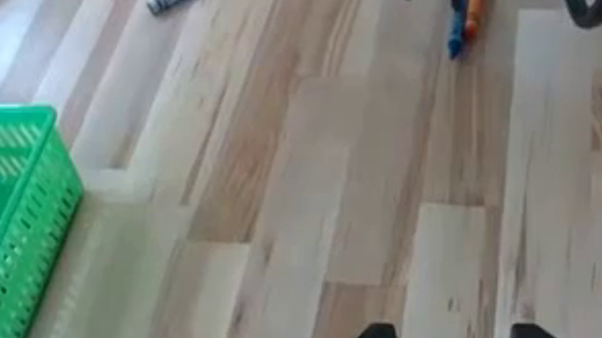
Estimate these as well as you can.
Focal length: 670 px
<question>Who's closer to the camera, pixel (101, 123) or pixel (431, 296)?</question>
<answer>Pixel (431, 296)</answer>
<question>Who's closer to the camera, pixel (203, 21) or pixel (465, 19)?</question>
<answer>Pixel (465, 19)</answer>
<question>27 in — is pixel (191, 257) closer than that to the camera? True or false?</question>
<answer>True</answer>
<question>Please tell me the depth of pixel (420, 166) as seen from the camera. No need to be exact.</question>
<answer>~14 in</answer>
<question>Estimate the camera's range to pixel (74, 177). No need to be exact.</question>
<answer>~16 in</answer>
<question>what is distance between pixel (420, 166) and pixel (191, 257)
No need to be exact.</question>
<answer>~5 in</answer>
